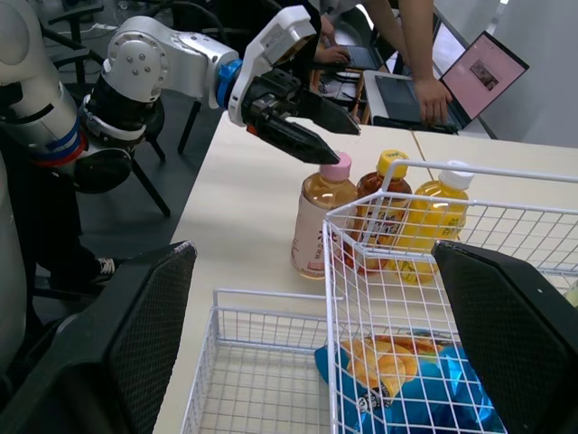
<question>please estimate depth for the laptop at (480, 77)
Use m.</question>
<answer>Roughly 1.16 m from the viewpoint.</answer>
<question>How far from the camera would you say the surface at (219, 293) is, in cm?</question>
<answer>It's 41 cm away.</answer>
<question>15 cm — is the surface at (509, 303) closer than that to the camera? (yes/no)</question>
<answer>Yes</answer>
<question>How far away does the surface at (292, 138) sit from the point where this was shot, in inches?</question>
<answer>About 13 in from the camera.</answer>
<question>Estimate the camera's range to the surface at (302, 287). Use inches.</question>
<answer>Roughly 17 in from the viewpoint.</answer>
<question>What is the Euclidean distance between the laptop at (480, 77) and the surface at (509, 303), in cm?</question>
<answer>It comes to 134 cm.</answer>
